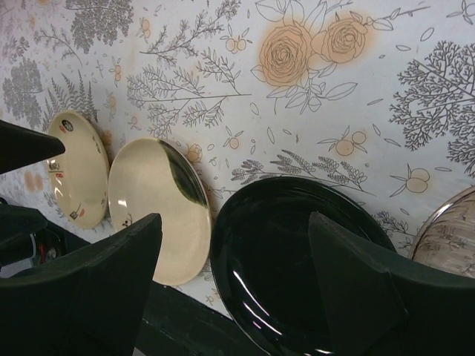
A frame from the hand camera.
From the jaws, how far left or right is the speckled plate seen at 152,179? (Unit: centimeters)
I'd say 8.9cm to the left.
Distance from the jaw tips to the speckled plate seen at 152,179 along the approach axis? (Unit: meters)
Estimated 0.116m.
